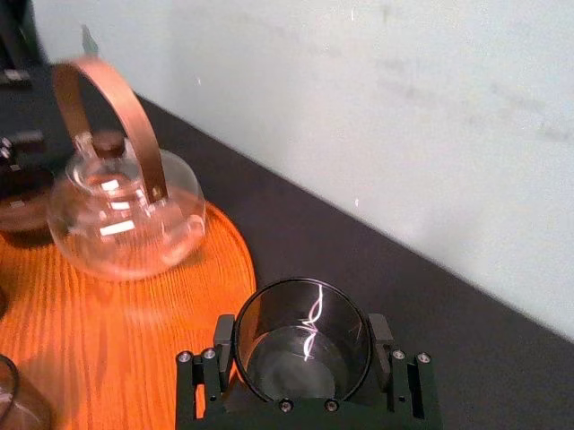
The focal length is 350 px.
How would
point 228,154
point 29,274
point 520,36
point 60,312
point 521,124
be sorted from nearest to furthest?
1. point 520,36
2. point 521,124
3. point 60,312
4. point 29,274
5. point 228,154

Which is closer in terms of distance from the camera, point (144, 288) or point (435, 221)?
point (144, 288)

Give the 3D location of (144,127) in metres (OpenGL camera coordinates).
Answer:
(-0.104, 0.067, -0.254)

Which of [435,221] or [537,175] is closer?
[537,175]

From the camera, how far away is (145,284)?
0.334 m

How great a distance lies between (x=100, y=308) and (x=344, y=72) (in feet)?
1.047

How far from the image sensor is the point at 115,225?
0.968 feet

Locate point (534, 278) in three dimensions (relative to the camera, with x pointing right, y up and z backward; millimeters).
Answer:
(227, -53, -324)

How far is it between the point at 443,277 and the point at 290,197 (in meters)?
0.199

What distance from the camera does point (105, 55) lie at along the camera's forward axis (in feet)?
2.177

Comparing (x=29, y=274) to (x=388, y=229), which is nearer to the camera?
(x=29, y=274)

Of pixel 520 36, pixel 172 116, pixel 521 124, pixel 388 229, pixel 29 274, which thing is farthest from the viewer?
pixel 172 116

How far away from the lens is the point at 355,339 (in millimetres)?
183

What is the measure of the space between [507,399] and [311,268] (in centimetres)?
19.6

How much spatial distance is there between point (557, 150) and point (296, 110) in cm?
25.7

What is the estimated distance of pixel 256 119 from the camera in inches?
18.49

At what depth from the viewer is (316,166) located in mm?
439

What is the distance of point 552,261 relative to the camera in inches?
12.02

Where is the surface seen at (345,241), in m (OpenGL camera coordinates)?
(0.063, -0.023, -0.394)

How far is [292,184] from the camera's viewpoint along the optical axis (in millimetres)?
468

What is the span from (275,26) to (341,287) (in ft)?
0.925

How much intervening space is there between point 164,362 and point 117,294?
3.39 inches

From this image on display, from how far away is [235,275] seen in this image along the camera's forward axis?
0.347m
